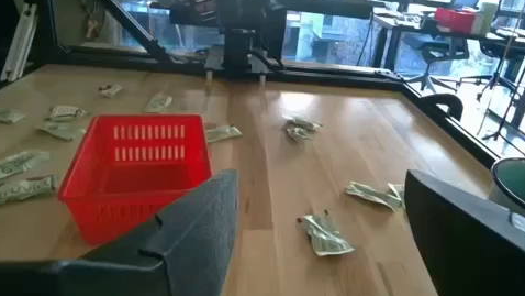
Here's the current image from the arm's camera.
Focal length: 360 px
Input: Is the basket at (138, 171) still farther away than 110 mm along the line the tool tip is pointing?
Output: yes
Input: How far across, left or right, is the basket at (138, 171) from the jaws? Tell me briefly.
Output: 177 mm to the left, roughly.
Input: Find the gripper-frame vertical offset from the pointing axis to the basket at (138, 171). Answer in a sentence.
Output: Go 130 mm down.
